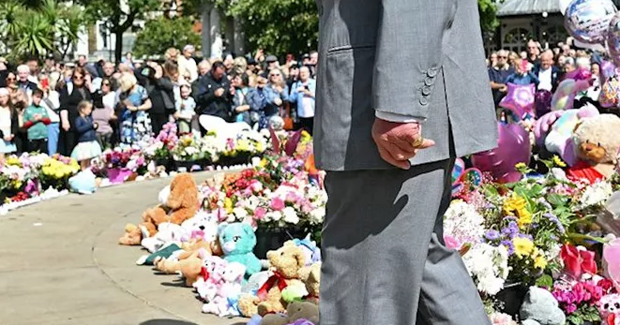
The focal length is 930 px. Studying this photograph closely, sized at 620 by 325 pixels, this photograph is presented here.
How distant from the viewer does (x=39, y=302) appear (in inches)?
187

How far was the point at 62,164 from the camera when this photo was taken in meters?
9.59

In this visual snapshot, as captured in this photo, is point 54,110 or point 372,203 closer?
point 372,203

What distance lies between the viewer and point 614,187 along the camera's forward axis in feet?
16.2

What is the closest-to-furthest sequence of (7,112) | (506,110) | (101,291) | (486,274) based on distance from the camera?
1. (486,274)
2. (101,291)
3. (506,110)
4. (7,112)

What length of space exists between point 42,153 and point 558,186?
8.14 m

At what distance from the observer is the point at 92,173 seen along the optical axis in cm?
1014

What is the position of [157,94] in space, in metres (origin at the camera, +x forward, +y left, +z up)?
(13.69, 2.26, 1.01)

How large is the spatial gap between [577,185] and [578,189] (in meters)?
0.20

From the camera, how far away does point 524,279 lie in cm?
423

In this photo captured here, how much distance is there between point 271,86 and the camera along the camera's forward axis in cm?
1507

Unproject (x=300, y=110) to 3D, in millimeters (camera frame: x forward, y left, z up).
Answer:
(14008, 143, 777)

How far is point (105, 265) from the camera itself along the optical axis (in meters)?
5.73

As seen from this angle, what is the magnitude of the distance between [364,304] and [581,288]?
209cm

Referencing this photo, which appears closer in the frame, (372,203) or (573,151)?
(372,203)

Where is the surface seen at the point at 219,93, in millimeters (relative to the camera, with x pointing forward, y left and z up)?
(14273, 1401, 1068)

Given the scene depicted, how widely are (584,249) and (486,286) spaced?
0.94 metres

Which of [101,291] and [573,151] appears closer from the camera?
[101,291]

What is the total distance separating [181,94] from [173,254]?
848 cm

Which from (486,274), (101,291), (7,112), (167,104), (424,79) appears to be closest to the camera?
(424,79)

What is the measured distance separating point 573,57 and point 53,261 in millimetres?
10732

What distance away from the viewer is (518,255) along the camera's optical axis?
4.15 m

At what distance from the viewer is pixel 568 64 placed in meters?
14.5
